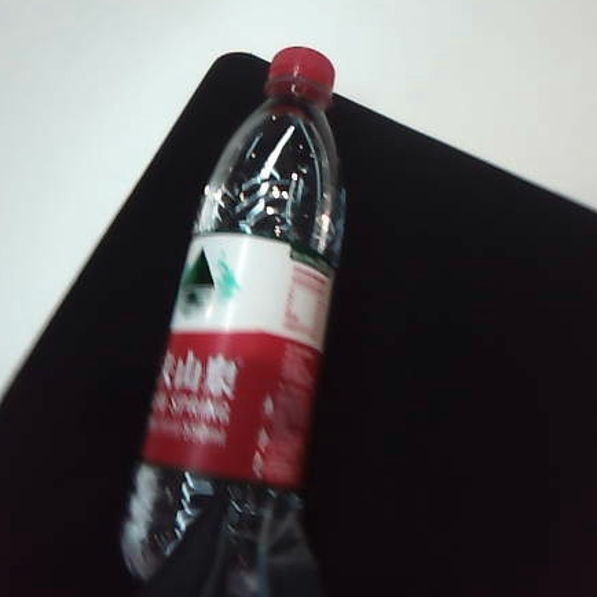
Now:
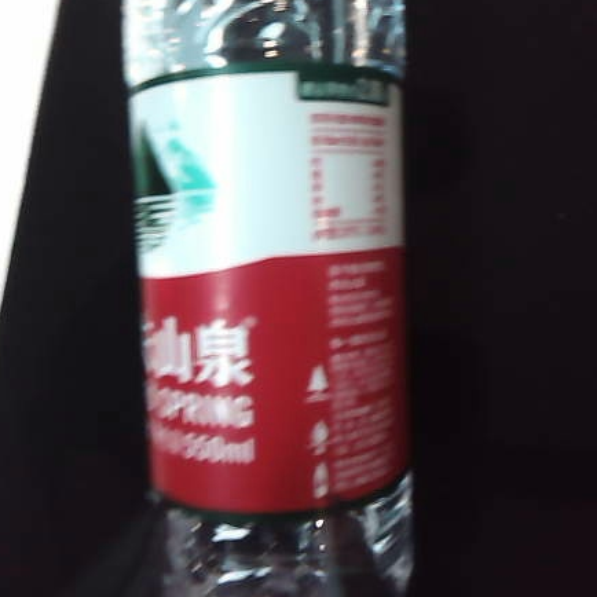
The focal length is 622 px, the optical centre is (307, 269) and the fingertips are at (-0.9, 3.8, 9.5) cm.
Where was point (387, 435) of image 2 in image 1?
[296, 458]
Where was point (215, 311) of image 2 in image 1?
[220, 352]
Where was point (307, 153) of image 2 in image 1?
[288, 283]
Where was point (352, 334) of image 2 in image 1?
[291, 386]
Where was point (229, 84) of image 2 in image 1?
[257, 242]
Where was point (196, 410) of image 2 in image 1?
[196, 406]
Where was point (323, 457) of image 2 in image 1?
[264, 453]
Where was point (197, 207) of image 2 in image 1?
[225, 295]
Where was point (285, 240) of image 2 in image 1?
[269, 323]
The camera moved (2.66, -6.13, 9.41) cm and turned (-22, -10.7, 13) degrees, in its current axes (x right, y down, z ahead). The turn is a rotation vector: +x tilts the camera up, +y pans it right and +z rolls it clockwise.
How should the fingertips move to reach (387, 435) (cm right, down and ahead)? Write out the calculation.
Same point in image 1: (296, 458)
Lens distortion: small
Without the rotation = (296, 458) rotated by (22, 10.7, -13) degrees = (427, 200)
Disparity in y = 200 - 435 = -235 px
Pixels from centre = 200 - 269 = -69 px
Depth = (focal length × move down - pixels from centre × move ahead) / disparity = (622 × (-6.13) - (-69) × 9.41) / (-235) = (-3812.86 - (-649.29)) / (-235) = -3163.57 / (-235) = 13.5 cm
Right of the camera = (x - centre x) × depth / focal length = (387 - 307) × 13.5 / 622 = 1.7 cm
Down from the camera = (y - centre y) × depth / focal length = (435 - 269) × 13.5 / 622 = 3.6 cm
From the fingertips = (right, down, depth) - fingertips = (1.7, 3.6, 13.5) - (-0.9, 3.8, 9.5) = (2.6, -0.2, 4.0) cm
Is that point where the fingertips would close? no
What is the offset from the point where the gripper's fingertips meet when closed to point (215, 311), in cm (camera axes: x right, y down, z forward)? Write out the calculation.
Same point in image 1: (220, 352)
Lens distortion: small
Without the rotation = (220, 352) rotated by (22, 10.7, -13) degrees = (330, 115)
Disparity in y = 115 - 311 = -196 px
Pixels from centre = 115 - 269 = -154 px
Depth = (focal length × move down - pixels from centre × move ahead) / disparity = (622 × (-6.13) - (-154) × 9.41) / (-196) = (-3812.86 - (-1449.14)) / (-196) = -2363.72 / (-196) = 12.1 cm
Right of the camera = (x - centre x) × depth / focal length = (215 - 307) × 12.1 / 622 = -1.8 cm
Down from the camera = (y - centre y) × depth / focal length = (311 - 269) × 12.1 / 622 = 0.8 cm
From the fingertips = (right, down, depth) - fingertips = (-1.8, 0.8, 12.1) - (-0.9, 3.8, 9.5) = (-0.9, -3.0, 2.6) cm
Is that point where the fingertips would close? no
